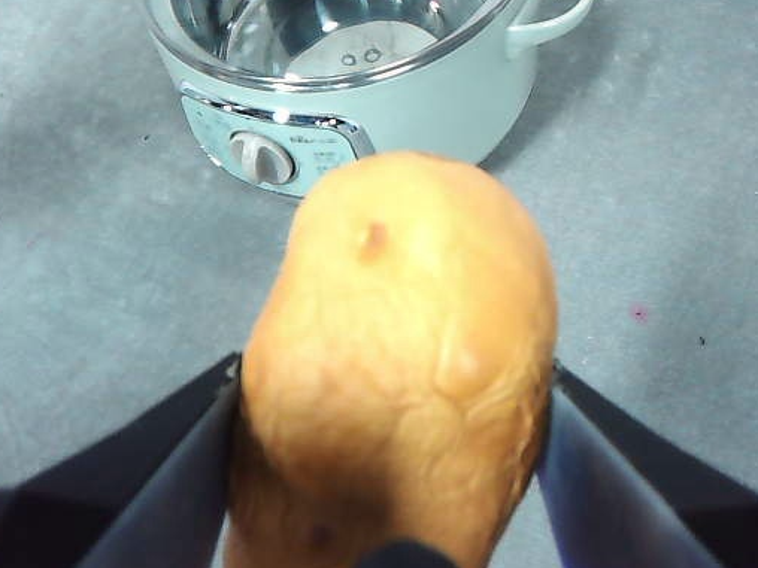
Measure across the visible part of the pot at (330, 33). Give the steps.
Physical span ≈ 22.7 cm
Edges: (153, 40), (553, 37)
Apparent span = √((553 − 153)² + (40 − 37)²) = 400 px
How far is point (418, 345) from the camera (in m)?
0.09
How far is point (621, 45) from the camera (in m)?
0.50
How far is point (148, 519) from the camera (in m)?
0.08
